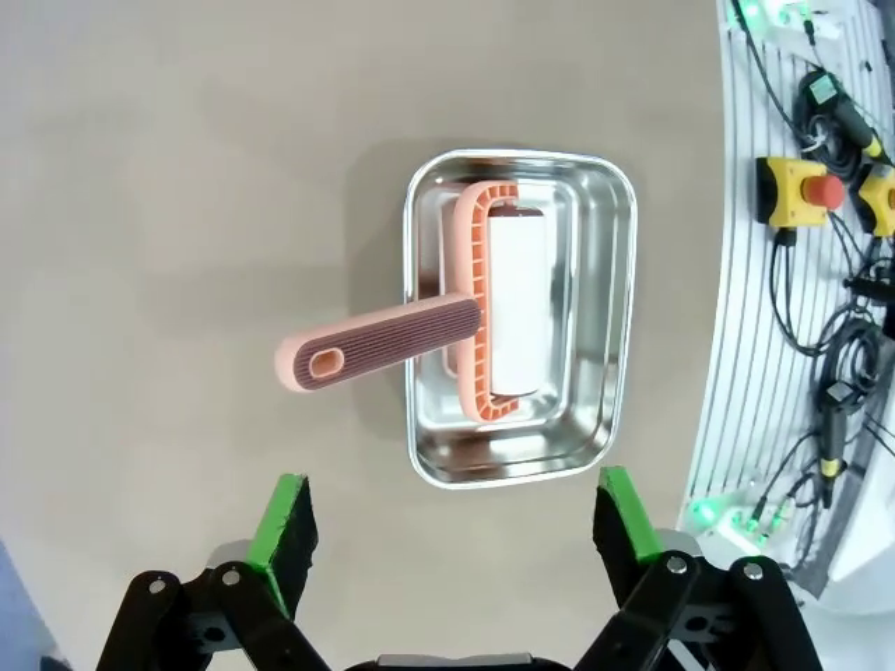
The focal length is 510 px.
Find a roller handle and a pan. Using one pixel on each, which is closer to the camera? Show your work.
Roller handle: pixel (379, 343), depth ≈ 21.4 cm
Pan: pixel (616, 280), depth ≈ 28.1 cm
Comparison: 21.4 < 28.1
Closer: roller handle
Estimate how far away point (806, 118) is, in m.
0.474
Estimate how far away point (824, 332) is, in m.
0.582
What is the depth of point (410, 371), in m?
0.259
